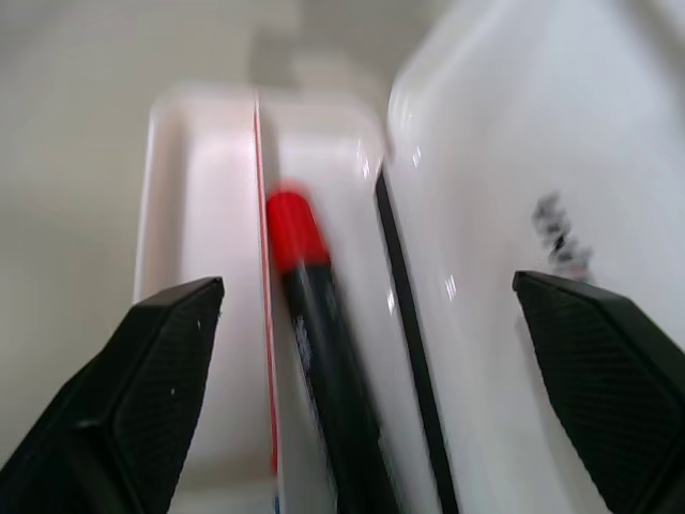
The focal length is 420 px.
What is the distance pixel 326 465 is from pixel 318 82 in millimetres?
170

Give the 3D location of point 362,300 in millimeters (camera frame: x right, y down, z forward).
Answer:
(9, 16, 155)

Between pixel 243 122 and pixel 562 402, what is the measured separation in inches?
5.99

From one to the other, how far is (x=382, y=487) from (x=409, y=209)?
93 mm

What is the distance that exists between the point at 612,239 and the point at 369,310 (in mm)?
81

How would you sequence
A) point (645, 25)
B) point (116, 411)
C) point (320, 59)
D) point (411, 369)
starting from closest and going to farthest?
point (116, 411), point (645, 25), point (411, 369), point (320, 59)

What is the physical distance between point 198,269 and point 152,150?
2.13 inches

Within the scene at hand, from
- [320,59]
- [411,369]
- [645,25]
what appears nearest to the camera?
[645,25]

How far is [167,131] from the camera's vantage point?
0.173 metres

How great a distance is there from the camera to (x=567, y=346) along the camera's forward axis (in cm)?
7.9

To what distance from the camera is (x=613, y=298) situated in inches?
2.97

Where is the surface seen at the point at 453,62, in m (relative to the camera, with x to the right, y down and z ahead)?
(0.042, -0.069, 0.150)

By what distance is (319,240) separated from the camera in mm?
142

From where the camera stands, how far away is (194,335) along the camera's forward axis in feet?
0.271

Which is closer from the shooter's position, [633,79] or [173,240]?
[633,79]

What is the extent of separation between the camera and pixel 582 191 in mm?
102

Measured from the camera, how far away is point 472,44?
14.2cm

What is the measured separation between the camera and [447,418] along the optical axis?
13.0 centimetres

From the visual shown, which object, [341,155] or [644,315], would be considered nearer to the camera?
[644,315]

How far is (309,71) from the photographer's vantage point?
0.210 meters

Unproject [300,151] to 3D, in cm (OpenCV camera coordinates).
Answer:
(-1.6, -4.5, 17.9)

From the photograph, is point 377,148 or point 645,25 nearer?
point 645,25

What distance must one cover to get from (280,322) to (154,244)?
0.181 feet
